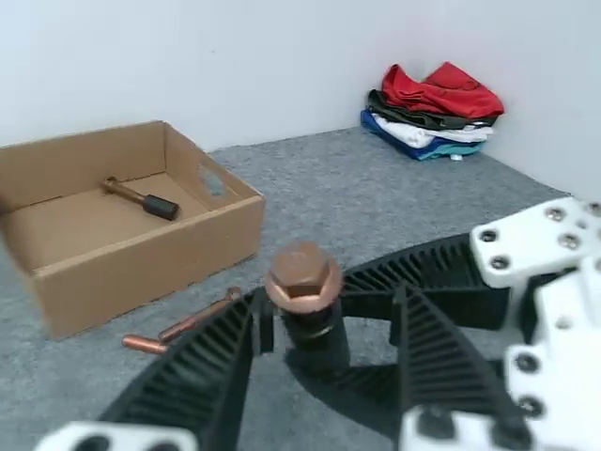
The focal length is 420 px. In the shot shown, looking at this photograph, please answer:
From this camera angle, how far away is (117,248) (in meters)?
0.299

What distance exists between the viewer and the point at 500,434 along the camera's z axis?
0.229 ft

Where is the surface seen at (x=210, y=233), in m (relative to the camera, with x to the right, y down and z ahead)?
(-0.074, 0.007, 0.355)

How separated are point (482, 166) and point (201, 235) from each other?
1.652ft

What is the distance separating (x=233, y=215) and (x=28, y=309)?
0.172 m

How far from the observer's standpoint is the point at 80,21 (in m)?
0.410

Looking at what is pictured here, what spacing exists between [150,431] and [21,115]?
45.5 cm

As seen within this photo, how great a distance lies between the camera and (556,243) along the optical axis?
11.4 centimetres

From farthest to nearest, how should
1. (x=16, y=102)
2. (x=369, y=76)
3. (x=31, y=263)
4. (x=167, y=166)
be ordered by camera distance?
(x=369, y=76)
(x=167, y=166)
(x=16, y=102)
(x=31, y=263)

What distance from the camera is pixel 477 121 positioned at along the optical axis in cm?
66.7

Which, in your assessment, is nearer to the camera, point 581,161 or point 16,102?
point 16,102

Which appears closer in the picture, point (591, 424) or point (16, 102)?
point (591, 424)

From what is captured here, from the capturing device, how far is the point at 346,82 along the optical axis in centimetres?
66.9

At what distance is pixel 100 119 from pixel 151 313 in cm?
25.1

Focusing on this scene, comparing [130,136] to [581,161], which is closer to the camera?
[130,136]

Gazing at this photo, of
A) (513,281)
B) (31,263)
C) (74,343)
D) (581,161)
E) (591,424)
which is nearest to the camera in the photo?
(591,424)

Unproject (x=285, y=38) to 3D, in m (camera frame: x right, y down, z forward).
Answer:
(-0.017, -0.246, 0.560)

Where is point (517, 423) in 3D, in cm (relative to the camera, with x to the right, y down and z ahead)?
(3.6, 3.3, 7.1)

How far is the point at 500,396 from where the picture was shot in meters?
0.079

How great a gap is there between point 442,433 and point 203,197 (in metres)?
0.417

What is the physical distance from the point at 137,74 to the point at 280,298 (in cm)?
43.5

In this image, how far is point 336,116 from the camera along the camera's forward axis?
0.697 meters

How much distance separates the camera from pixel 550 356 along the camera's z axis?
0.096 meters
